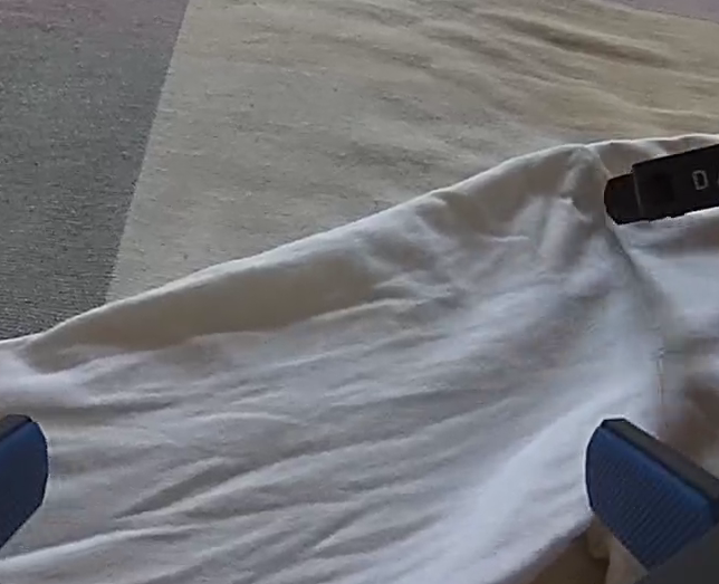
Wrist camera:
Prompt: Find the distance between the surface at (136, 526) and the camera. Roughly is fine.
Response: Around 8 in.

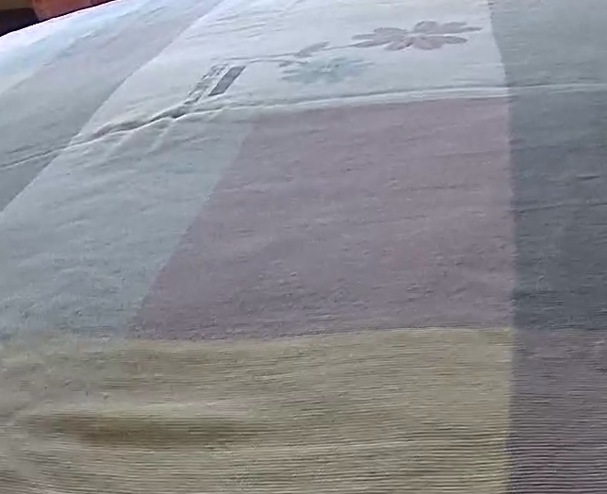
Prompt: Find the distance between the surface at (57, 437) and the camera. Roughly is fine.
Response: Around 11 in.

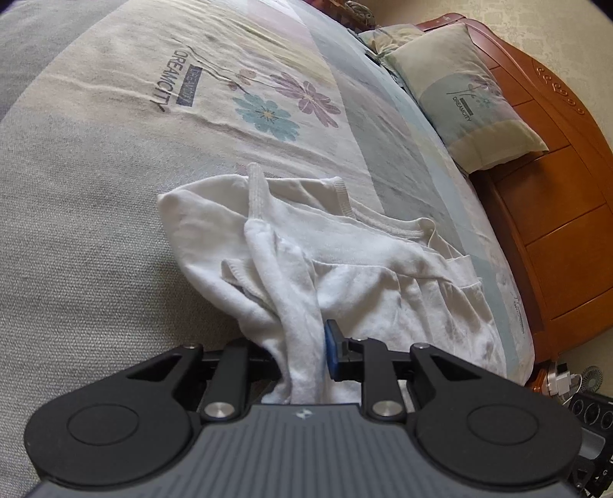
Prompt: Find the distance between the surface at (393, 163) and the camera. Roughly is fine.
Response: Around 15 in.

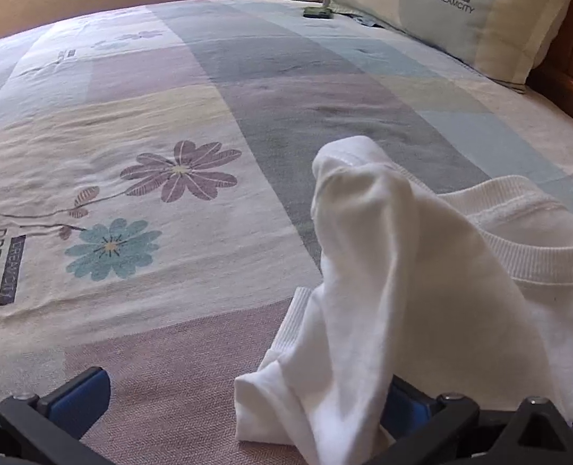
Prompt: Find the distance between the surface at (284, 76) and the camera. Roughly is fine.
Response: Around 21 in.

